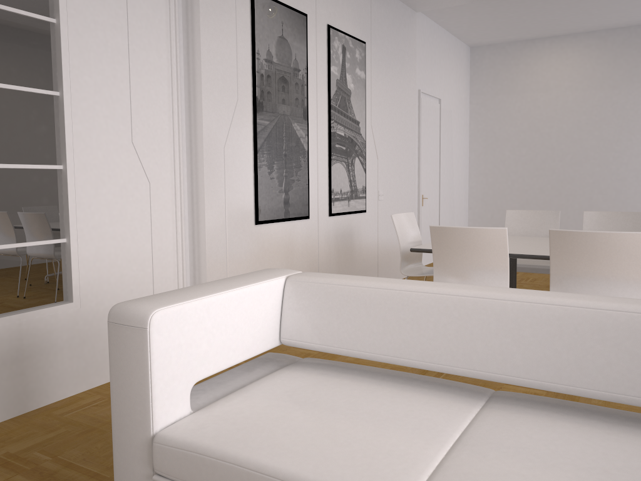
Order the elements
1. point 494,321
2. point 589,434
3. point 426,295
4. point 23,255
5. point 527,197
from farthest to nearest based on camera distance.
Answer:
1. point 527,197
2. point 23,255
3. point 426,295
4. point 494,321
5. point 589,434

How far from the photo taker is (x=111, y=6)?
3.30 metres

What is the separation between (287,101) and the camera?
459cm

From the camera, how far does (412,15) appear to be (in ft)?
22.6

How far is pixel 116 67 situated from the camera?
335 cm

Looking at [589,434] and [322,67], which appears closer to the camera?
[589,434]

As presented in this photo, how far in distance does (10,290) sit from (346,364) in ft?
6.23

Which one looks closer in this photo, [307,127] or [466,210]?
[307,127]

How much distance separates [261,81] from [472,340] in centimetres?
312

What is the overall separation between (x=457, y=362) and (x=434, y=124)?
22.3 feet

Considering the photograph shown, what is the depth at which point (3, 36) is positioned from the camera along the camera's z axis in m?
2.81

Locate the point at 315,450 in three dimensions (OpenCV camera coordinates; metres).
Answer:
(-0.01, 0.56, 1.40)

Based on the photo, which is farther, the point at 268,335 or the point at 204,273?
the point at 204,273

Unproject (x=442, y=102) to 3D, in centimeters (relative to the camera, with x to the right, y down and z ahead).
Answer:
(185, -192, 844)

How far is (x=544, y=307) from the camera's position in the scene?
1604mm

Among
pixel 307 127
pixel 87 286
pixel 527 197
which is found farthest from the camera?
pixel 527 197

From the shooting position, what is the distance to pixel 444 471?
1298 millimetres

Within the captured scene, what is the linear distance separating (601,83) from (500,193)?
2261mm

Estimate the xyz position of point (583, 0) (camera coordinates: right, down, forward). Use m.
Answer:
(3.38, -2.93, 7.13)

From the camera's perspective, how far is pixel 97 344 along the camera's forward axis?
3305 mm

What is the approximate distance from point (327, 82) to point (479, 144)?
5.20m

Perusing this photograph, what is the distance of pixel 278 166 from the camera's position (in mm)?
4521

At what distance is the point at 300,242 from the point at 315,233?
0.26 m
